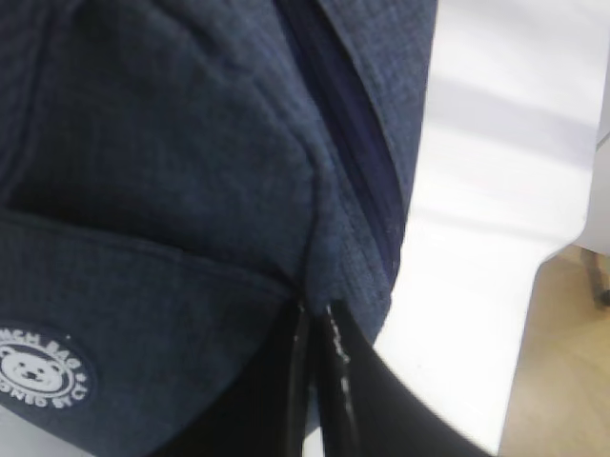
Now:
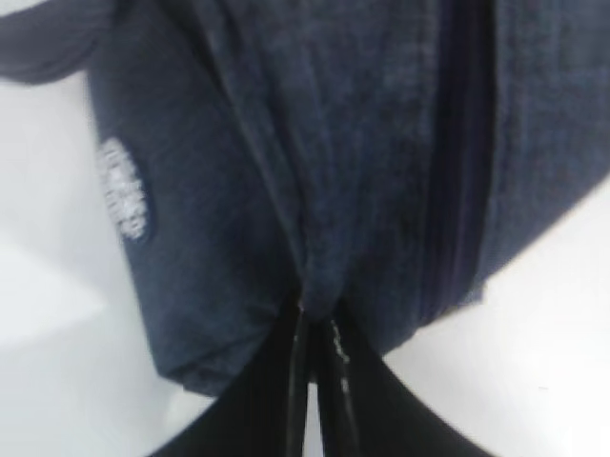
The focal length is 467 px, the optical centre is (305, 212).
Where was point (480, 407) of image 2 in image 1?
out of view
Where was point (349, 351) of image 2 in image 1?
on the gripper
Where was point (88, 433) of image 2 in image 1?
out of view
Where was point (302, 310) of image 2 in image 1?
on the gripper
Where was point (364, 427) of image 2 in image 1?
on the gripper
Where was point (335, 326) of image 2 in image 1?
on the gripper
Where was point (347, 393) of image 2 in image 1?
on the gripper
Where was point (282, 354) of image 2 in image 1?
on the gripper
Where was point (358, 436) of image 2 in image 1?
on the gripper
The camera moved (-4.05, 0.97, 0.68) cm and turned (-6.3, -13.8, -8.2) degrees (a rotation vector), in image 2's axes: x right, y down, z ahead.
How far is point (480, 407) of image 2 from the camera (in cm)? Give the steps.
Match in image 1: out of view, so can't triangulate
Depth ≈ 20.0 cm
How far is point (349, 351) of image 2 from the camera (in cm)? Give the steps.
Match in image 1: it moves with the camera, so can't triangulate
Depth ≈ 9.1 cm
